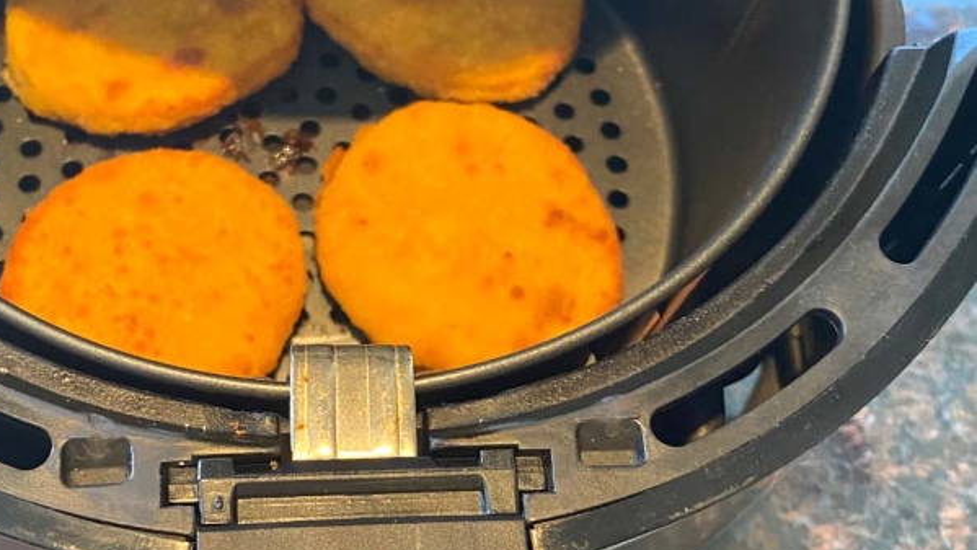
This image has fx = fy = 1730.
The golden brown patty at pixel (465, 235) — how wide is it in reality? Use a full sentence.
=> The true width of the golden brown patty at pixel (465, 235) is 69 millimeters.
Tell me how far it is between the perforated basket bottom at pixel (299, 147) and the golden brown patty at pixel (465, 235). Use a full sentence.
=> The estimated distance from the golden brown patty at pixel (465, 235) to the perforated basket bottom at pixel (299, 147) is 63 millimeters.
